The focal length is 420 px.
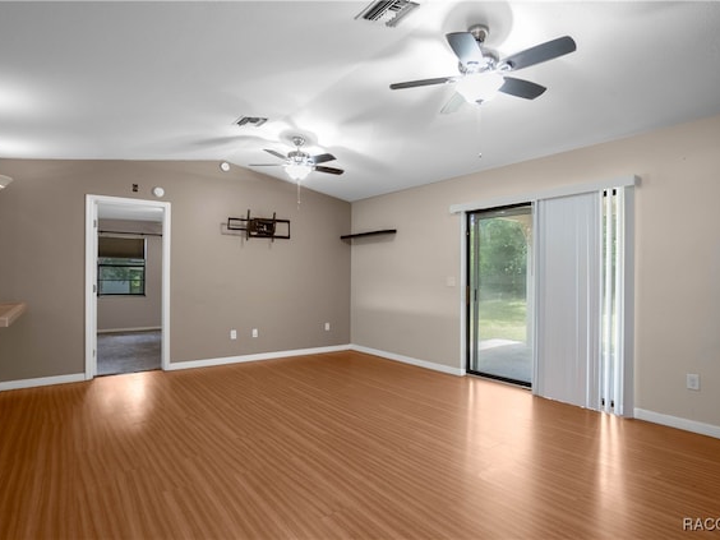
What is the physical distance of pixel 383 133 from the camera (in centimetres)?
437

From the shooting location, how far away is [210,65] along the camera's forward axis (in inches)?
115

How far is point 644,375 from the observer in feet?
12.1

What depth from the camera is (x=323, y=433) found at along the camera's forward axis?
340 centimetres

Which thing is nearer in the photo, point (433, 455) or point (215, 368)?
point (433, 455)

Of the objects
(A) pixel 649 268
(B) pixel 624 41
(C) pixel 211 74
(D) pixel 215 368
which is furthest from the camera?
(D) pixel 215 368

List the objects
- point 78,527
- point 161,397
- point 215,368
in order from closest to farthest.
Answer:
point 78,527, point 161,397, point 215,368

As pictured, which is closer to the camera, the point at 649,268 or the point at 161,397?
the point at 649,268

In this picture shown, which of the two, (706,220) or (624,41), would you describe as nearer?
(624,41)

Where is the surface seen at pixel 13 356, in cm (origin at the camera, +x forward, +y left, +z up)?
(470, 377, -94)

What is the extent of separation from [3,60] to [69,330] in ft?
11.0

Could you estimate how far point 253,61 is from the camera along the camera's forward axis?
293 cm

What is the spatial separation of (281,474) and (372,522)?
0.77 metres

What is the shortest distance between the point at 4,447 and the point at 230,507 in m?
2.03

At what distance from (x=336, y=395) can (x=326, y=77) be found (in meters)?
3.06

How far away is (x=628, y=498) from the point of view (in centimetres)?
238

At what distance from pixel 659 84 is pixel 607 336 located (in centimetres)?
215

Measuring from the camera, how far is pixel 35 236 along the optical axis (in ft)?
15.9

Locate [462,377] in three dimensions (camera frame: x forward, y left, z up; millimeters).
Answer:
(5336, -1304, -1355)

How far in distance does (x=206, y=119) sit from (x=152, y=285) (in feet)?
23.2

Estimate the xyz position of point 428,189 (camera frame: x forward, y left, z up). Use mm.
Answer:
(5894, -958, 1123)

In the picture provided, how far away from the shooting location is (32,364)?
4.80 metres

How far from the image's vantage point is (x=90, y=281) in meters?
5.11
